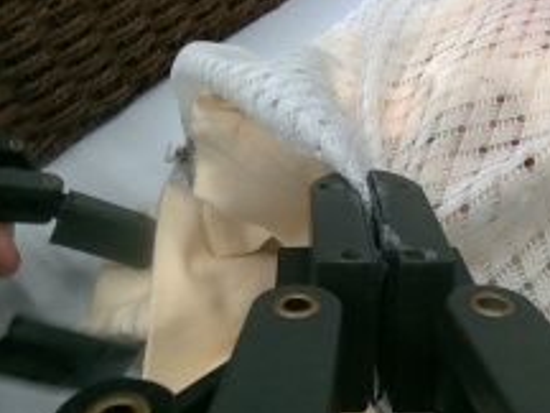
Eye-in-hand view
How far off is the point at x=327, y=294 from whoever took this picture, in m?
0.076 m

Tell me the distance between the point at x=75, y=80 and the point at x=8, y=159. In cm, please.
9.8 cm

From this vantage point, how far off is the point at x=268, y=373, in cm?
6.2 cm

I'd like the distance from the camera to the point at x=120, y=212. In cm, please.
22.9 cm

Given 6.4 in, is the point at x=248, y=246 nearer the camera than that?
nope

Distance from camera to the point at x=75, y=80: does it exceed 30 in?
nope

